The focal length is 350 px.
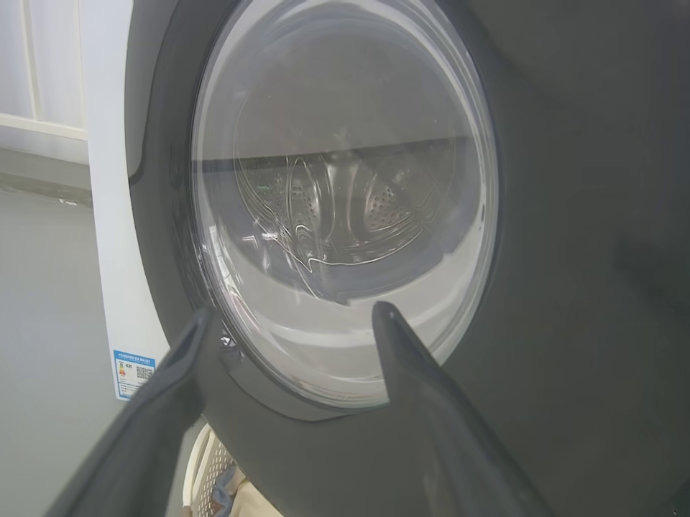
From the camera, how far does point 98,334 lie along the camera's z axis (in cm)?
68.6

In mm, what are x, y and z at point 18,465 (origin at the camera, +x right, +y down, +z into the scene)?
(-471, 300, 433)

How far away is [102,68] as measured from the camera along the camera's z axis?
34.7 centimetres

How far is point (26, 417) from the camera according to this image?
497 mm

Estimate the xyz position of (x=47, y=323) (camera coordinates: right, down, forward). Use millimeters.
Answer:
(-637, 139, 680)

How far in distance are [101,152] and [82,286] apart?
607mm

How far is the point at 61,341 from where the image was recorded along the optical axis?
0.649m

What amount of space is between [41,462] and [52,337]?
29.4 centimetres

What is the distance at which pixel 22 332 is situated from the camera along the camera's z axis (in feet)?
2.103

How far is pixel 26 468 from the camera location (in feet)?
1.423

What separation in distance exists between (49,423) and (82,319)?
0.275 m

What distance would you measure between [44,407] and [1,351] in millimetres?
185

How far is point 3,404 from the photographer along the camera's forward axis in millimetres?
501

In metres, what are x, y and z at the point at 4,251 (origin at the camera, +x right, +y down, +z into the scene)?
(-0.899, -0.021, 0.827)

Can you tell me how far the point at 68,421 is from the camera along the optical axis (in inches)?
20.17

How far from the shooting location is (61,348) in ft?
2.077
